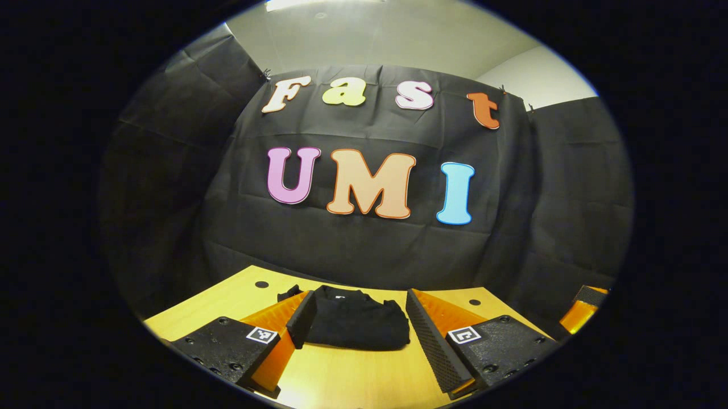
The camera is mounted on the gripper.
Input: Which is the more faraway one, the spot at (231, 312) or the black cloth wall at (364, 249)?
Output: the black cloth wall at (364, 249)
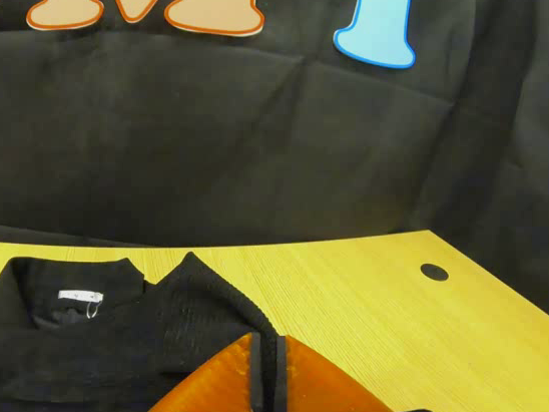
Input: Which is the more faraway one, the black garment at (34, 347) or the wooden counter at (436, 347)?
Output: the wooden counter
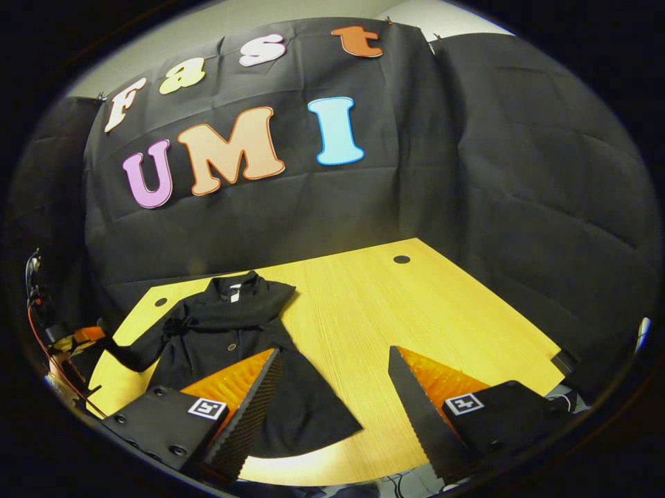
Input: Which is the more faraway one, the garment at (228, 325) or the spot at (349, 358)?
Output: the garment at (228, 325)
